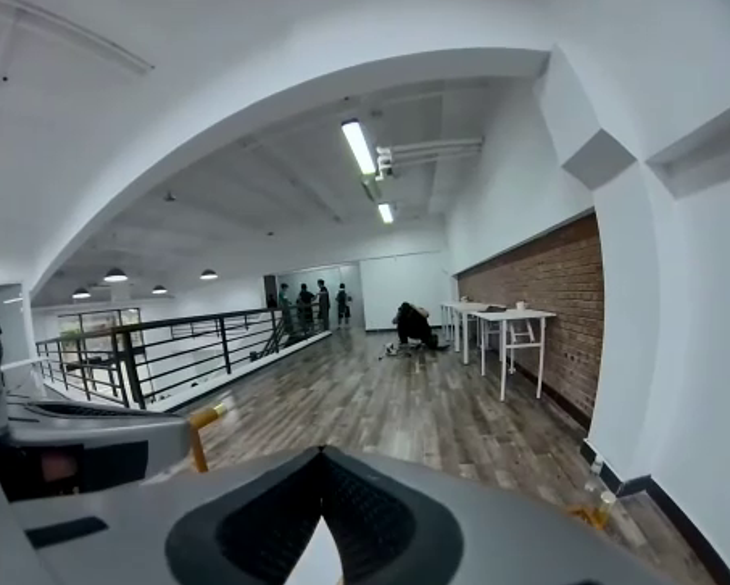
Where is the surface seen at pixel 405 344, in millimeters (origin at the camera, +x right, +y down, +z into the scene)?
(792, 980, 4664)

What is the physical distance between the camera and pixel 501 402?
1927 millimetres

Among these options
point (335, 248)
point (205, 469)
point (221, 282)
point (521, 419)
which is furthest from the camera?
point (335, 248)

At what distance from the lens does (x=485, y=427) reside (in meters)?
1.55

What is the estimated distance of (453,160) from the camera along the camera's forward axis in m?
3.59

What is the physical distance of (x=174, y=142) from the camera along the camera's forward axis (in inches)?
49.01

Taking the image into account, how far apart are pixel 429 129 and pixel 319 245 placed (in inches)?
131.28

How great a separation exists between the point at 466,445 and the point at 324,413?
119.8 cm

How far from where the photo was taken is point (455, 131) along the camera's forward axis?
3.01m

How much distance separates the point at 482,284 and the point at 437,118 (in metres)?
2.51

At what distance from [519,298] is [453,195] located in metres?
2.88

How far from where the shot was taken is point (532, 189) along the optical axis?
74.20 inches

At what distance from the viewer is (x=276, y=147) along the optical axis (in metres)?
2.93

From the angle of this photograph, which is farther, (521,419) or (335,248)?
(335,248)

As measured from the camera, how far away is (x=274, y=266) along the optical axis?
5.53 m

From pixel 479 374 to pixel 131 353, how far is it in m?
3.77

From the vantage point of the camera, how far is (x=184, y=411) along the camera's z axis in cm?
191.3

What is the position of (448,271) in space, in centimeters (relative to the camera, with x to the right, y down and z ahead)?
(183.3, -47.7, 537.5)

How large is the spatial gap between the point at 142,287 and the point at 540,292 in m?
6.71

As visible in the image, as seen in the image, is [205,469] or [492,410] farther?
[492,410]

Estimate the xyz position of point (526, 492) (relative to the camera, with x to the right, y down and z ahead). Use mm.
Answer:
(844, 925, 875)

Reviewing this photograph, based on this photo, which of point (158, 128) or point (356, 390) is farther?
point (356, 390)

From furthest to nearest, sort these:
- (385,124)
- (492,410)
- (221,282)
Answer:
1. (221,282)
2. (385,124)
3. (492,410)
